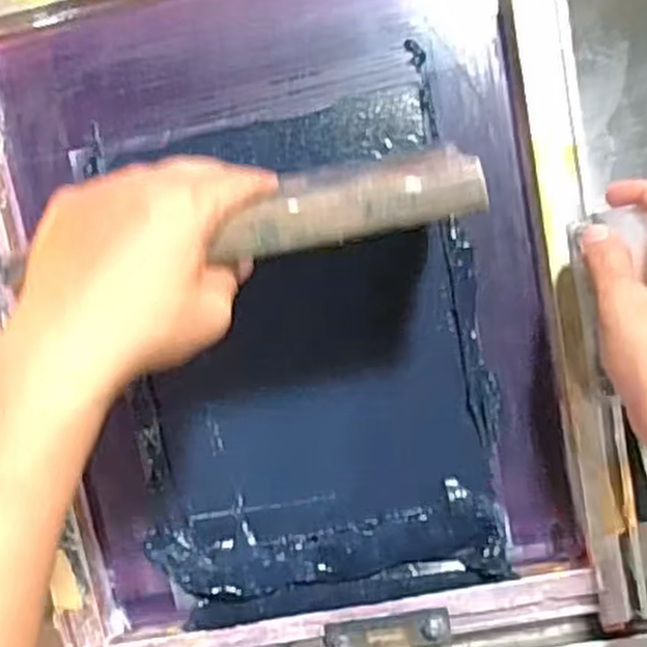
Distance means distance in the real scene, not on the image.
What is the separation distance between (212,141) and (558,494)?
33.2cm

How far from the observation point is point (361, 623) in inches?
20.91

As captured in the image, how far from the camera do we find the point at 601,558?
52.7cm

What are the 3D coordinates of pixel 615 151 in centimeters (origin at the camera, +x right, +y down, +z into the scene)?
(20.3, -11.6, 59.8)

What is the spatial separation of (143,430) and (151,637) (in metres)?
0.148

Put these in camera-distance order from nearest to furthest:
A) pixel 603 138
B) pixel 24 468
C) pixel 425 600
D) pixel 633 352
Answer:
pixel 24 468 → pixel 633 352 → pixel 425 600 → pixel 603 138

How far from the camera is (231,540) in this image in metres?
0.552

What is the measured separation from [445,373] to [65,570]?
29.8 centimetres

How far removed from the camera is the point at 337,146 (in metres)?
0.550

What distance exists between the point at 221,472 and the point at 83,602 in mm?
134

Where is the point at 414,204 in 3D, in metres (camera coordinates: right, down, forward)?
(0.042, -0.054, 0.398)

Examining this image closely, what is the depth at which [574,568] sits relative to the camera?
548 mm

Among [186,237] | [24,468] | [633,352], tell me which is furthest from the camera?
[633,352]

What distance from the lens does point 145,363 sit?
0.347m

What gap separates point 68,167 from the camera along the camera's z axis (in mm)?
560

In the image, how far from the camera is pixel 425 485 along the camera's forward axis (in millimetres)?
553

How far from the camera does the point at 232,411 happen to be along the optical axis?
0.561 meters

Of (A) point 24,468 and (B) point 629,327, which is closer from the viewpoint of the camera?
(A) point 24,468

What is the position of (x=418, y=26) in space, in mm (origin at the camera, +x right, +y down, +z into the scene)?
(59, -184, 546)

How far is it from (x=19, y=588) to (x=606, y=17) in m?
0.557

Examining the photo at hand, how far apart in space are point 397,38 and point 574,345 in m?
0.225

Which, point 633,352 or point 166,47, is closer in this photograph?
point 633,352
